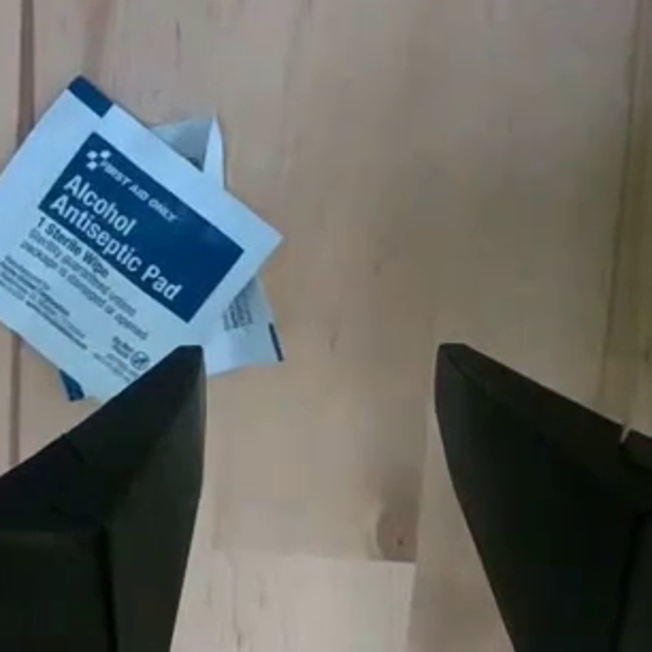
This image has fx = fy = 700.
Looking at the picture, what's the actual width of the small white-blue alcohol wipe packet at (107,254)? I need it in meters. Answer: About 0.051 meters.
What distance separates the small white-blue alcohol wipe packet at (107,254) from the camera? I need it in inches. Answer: About 5.3 inches.
